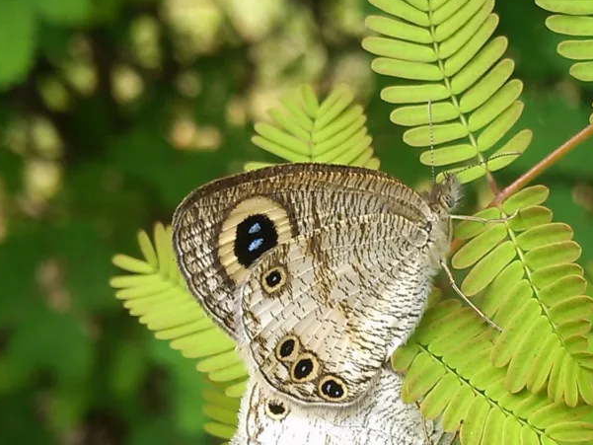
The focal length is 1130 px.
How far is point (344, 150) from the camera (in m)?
0.094
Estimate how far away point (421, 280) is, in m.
0.086
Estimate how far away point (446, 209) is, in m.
0.086
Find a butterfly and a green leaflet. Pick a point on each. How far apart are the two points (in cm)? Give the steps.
Butterfly: at (314, 270), depth ≈ 8.8 cm
Green leaflet: at (532, 297), depth ≈ 7.9 cm
Offset across the image ≈ 1.6 cm
Depth offset = 8.8 - 7.9 = 0.9 cm
Distance = sqrt(offset across the image^2 + depth offset^2) = sqrt(1.6^2 + 0.9^2) = 1.8 cm
